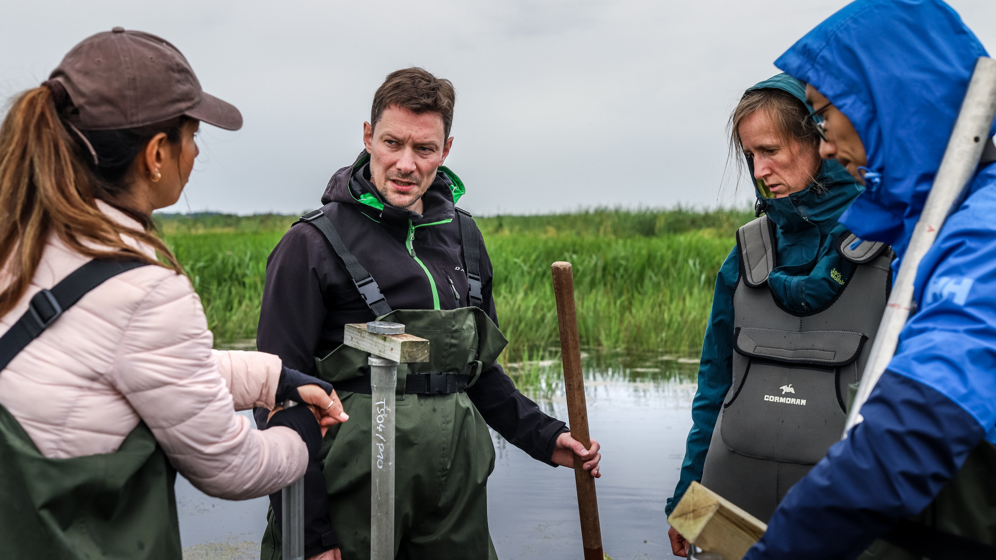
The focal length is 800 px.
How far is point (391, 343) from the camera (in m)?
1.953
